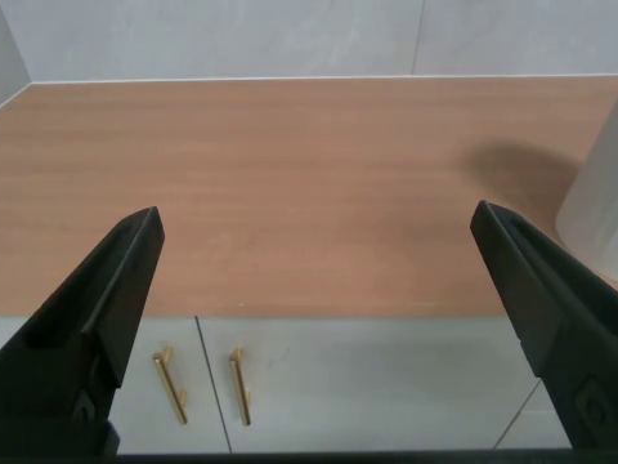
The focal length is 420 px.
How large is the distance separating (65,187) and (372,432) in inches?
21.71

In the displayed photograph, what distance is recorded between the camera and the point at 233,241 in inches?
17.94

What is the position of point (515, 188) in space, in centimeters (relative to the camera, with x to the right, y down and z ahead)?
(26.8, -5.6, 55.3)

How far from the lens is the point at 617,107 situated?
390mm

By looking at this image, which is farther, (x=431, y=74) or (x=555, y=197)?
(x=431, y=74)

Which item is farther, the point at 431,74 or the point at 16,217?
the point at 431,74

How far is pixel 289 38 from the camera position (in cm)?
82.0

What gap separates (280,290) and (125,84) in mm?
677

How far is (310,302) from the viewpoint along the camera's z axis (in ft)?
1.279

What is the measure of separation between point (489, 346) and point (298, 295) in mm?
224

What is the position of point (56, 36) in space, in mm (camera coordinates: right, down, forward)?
(-501, -387, 795)

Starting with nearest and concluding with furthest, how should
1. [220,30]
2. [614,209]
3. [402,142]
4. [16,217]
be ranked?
[614,209], [16,217], [402,142], [220,30]

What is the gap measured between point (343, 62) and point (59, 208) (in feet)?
2.000

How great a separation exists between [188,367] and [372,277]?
0.237m

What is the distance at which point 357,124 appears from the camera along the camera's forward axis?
706 mm

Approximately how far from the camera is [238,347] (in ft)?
1.459

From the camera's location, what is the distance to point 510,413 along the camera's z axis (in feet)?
1.879

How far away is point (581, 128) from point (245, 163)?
0.555 m

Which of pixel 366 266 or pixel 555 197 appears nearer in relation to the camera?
pixel 366 266

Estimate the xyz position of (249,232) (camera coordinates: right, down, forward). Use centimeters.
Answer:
(-6.8, 0.1, 46.9)

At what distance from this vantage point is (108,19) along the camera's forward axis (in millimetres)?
781

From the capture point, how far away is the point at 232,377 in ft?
1.599

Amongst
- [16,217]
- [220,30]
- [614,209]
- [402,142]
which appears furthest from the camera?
[220,30]
